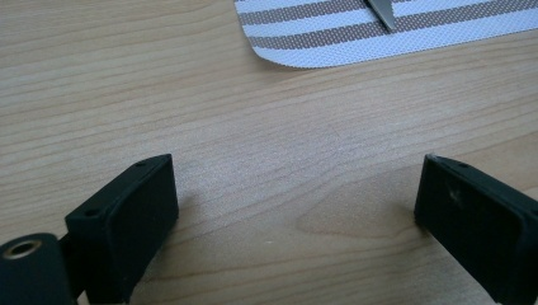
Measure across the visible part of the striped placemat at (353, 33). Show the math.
Real size ~ 13.6 cm
Edges: (245, 33), (508, 33)
Size in the image = 508 - 245 = 263 px
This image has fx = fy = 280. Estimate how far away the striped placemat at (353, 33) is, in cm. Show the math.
Distance from the camera = focal length * real size / size in the image = 280 * 13.6 / 263 = 14.5 cm
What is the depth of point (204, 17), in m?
0.149
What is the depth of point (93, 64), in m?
0.133
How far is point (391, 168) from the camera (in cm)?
10.8
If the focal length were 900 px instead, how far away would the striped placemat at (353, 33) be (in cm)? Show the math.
Distance from the camera = focal length * real size / size in the image = 900 * 13.6 / 263 = 46.5 cm
